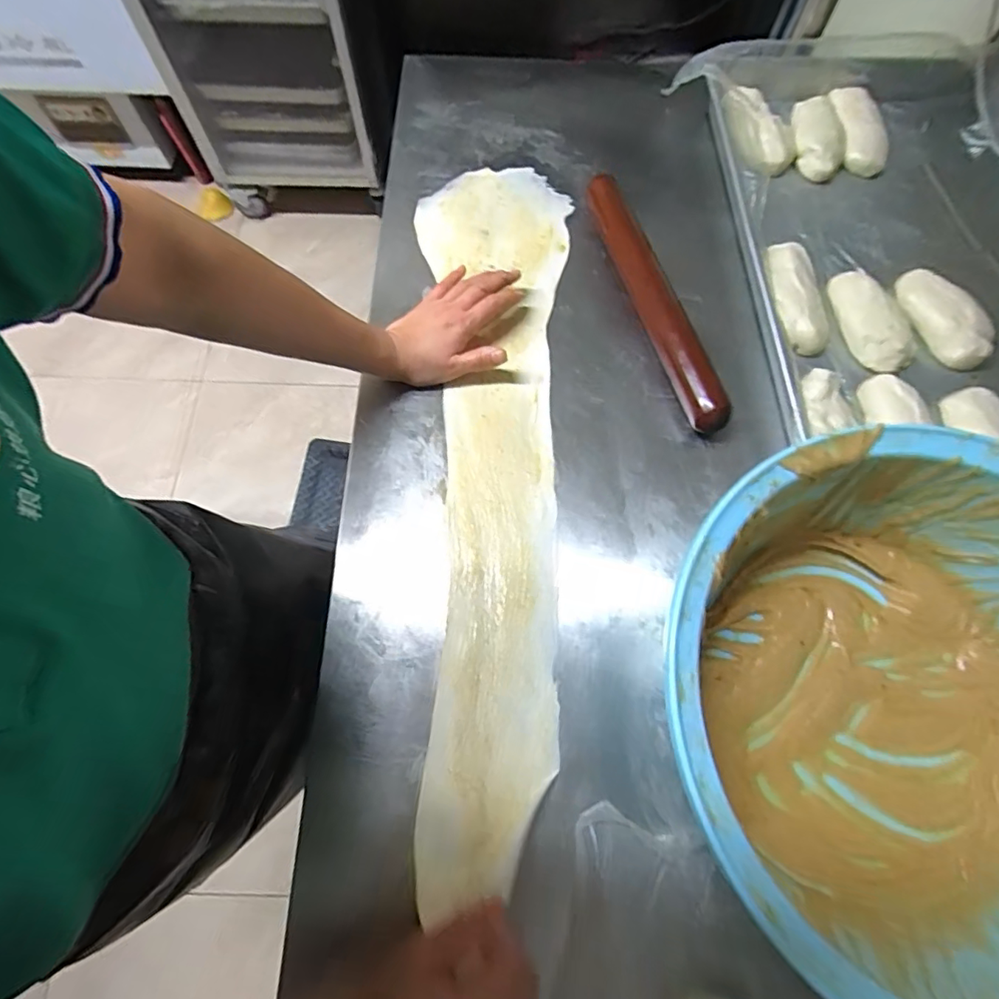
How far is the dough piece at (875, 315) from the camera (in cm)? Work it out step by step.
Edge pixels: (846, 271), (897, 372)
Actual size ≈ 11.6 cm
Size in the image = √((897 - 846)² + (372 - 271)²) = 113 px
Focal length ≈ 540 px
Depth = focal length · actual size / size in the image = 540 · 11.6 / 113 = 55.4 cm
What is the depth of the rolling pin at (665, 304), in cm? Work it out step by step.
Edge pixels: (596, 176), (718, 431)
Actual size ≈ 29.3 cm
Size in the image = √((718 - 596)² + (431 - 176)²) = 283 px
Depth = focal length · actual size / size in the image = 540 · 29.3 / 283 = 55.9 cm
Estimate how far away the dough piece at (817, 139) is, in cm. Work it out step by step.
Edge pixels: (813, 96), (823, 183)
Actual size ≈ 10.2 cm
Size in the image = √((823 - 813)² + (183 - 96)²) = 88 px
Depth = focal length · actual size / size in the image = 540 · 10.2 / 88 = 62.6 cm
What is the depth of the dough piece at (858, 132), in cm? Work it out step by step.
Edge pixels: (851, 87), (872, 177)
Actual size ≈ 11.0 cm
Size in the image = √((872 - 851)² + (177 - 87)²) = 92 px
Depth = focal length · actual size / size in the image = 540 · 11.0 / 92 = 64.6 cm
